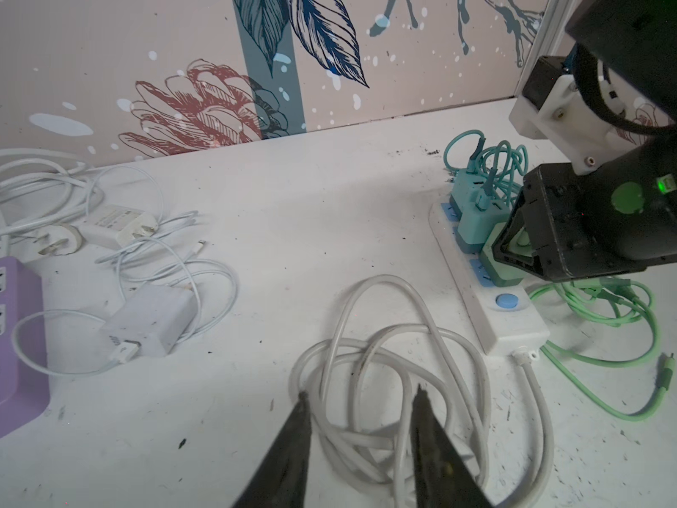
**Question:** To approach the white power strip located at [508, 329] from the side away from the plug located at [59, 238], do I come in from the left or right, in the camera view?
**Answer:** Right.

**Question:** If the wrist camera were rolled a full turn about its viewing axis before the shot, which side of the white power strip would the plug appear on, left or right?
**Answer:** Left.

